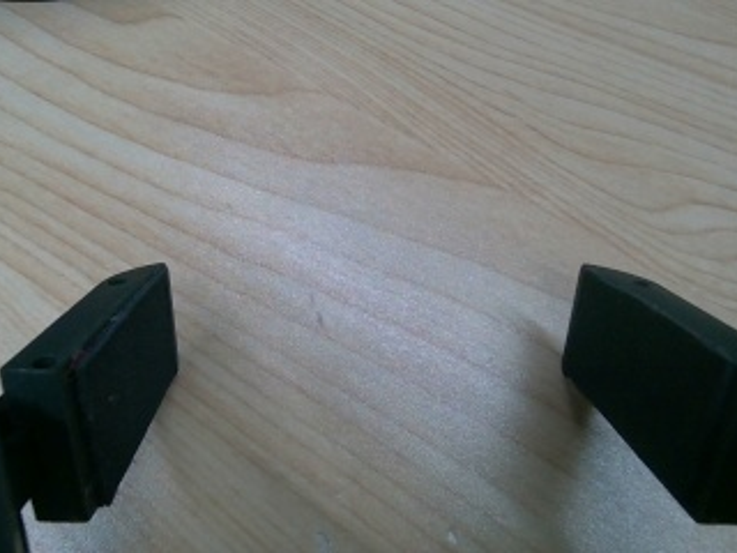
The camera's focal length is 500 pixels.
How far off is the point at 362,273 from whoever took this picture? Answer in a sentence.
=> The distance from the camera to the point at 362,273 is 4.4 in.
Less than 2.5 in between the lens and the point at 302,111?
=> no
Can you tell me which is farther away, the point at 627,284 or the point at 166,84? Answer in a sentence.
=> Comparing the point at 166,84 and the point at 627,284, the more distant object is the point at 166,84.
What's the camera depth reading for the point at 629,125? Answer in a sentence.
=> The camera's distance to the point at 629,125 comes out to 5.4 in.
